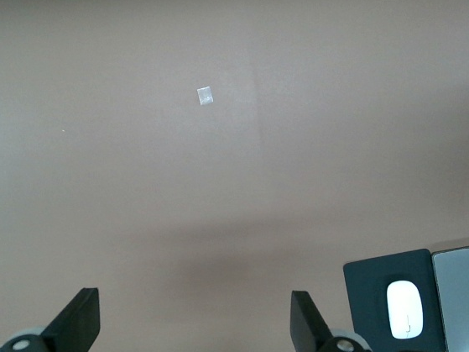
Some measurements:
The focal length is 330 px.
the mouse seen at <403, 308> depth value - 59.3cm.
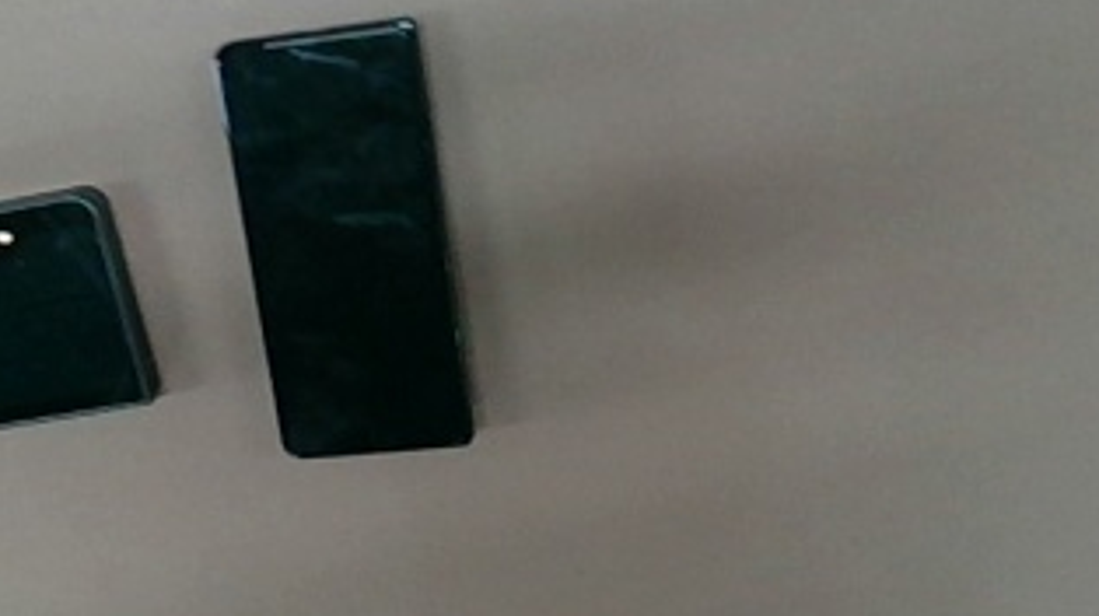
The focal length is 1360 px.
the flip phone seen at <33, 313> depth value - 49.3cm.
